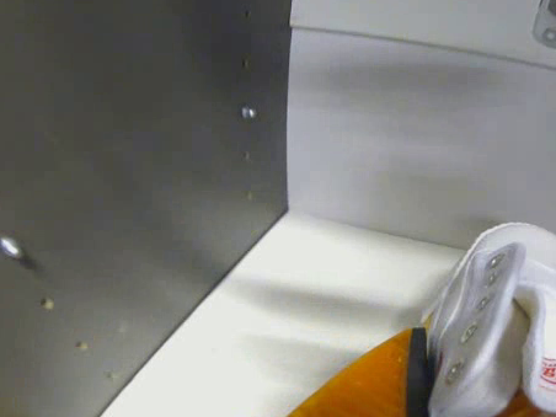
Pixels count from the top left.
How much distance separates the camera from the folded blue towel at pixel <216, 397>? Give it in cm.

I can't find the folded blue towel in this picture.

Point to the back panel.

<502, 154>

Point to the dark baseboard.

The camera can't see the dark baseboard from here.

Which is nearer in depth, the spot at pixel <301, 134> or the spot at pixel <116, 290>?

The spot at pixel <116, 290>

